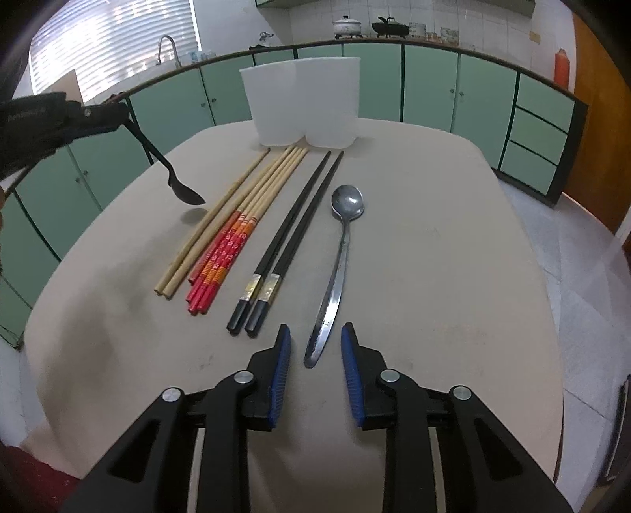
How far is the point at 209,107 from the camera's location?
47.72 inches

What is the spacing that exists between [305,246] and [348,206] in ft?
0.164

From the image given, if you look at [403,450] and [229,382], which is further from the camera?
[229,382]

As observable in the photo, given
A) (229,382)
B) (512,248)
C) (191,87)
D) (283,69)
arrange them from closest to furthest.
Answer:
1. (229,382)
2. (512,248)
3. (283,69)
4. (191,87)

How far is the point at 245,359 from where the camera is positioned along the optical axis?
0.398 ft

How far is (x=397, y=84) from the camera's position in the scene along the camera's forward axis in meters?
1.194

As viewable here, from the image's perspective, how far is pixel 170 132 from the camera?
44.16 inches

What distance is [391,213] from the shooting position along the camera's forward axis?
0.619 ft

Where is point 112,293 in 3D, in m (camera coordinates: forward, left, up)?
(0.162, 0.185, -0.023)

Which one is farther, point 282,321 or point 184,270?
point 184,270

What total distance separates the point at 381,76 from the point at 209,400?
184.0 centimetres

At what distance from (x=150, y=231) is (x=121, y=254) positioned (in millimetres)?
42

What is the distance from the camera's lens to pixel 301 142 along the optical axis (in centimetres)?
30.6

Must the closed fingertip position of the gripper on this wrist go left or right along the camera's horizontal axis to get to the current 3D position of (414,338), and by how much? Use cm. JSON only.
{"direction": "right", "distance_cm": 5.2}

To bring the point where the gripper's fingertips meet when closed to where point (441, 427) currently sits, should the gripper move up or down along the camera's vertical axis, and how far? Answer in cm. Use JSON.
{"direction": "down", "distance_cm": 1.8}

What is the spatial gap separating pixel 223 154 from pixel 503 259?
37.4 cm

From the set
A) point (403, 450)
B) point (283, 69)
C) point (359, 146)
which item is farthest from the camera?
point (359, 146)

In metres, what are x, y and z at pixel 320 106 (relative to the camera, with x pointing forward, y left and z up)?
(0.244, -0.006, 0.194)

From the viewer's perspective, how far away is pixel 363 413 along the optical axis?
0.064m

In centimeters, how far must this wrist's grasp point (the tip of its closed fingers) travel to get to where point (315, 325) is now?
0.6

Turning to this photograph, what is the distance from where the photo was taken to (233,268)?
166 millimetres

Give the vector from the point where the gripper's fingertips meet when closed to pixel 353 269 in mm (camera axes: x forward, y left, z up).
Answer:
(26, -23, 36)

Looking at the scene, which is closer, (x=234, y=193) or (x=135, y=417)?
(x=135, y=417)

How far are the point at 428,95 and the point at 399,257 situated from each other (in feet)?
5.233

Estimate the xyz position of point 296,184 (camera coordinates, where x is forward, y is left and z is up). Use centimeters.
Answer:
(23.2, 1.9, 8.4)

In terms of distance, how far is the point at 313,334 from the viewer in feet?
0.416

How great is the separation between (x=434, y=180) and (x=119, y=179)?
1598 millimetres
